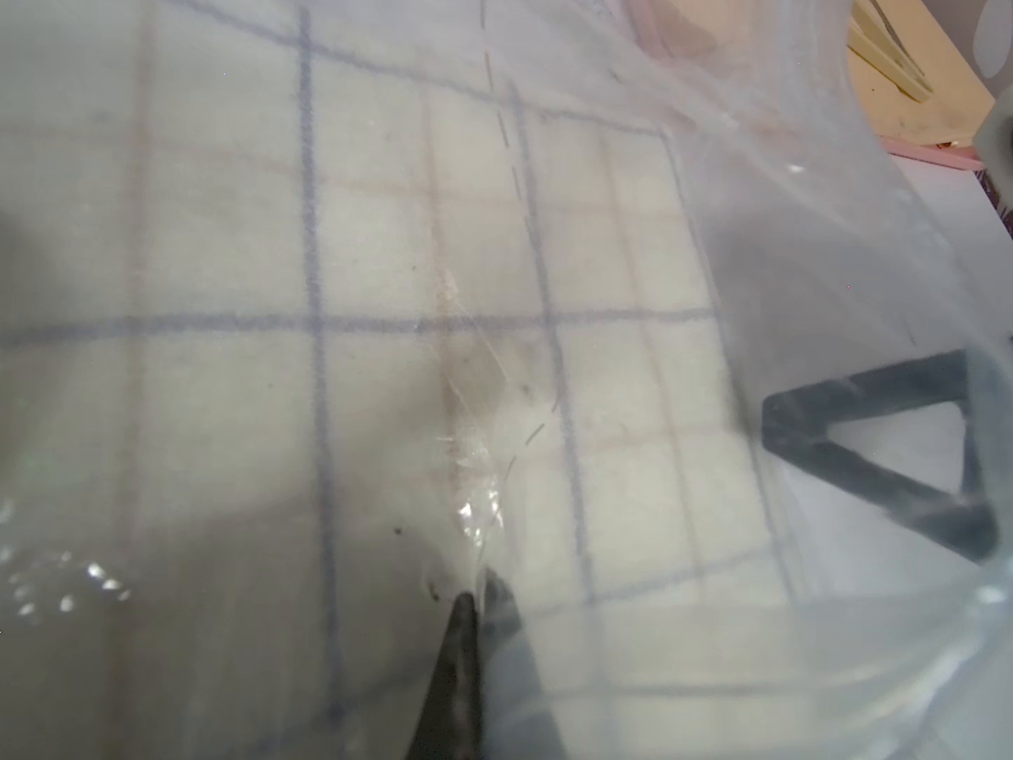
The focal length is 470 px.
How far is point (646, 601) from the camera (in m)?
0.119
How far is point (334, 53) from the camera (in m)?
0.118
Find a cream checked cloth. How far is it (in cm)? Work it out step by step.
Pixel: (339, 267)
Edge pixels: (0, 353), (719, 344)
Size in pixels = √((719 - 0)² + (353 - 344)²) = 719 px
Actual size ≈ 17.1 cm
Depth = focal length × actual size / size in pixels = 470 × 17.1 / 719 = 11.2 cm
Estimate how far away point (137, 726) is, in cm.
7.0
